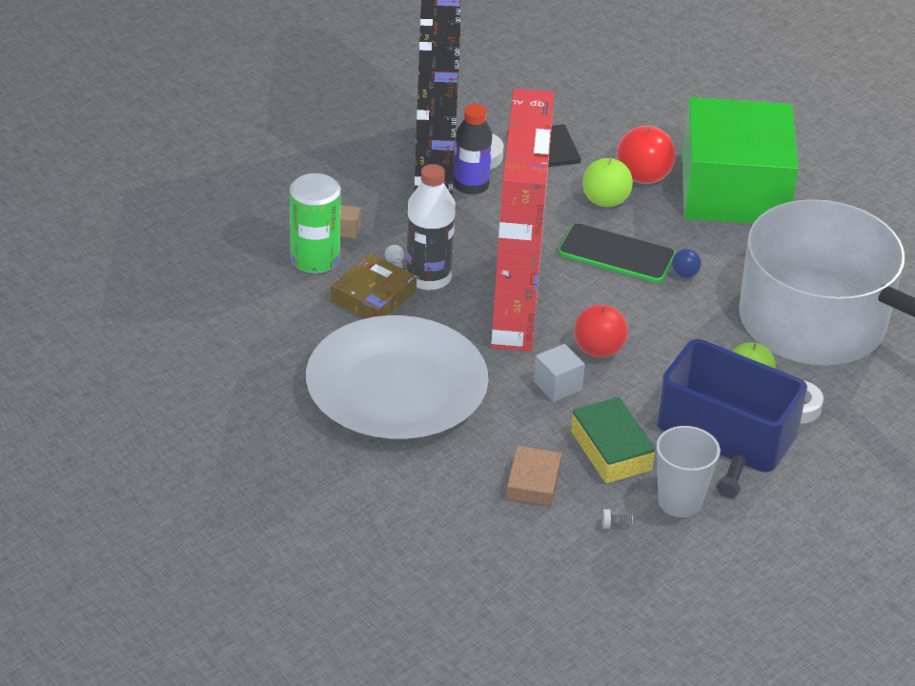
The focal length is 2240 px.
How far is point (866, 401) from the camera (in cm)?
281.3
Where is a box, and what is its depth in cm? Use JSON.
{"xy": [437, 87], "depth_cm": 292.0}
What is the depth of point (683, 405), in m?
2.713
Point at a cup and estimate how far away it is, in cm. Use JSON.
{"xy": [684, 469], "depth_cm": 258.1}
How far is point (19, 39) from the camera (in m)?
3.332
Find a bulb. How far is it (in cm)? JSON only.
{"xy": [395, 255], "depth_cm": 295.7}
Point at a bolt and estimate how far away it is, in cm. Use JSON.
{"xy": [731, 478], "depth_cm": 266.5}
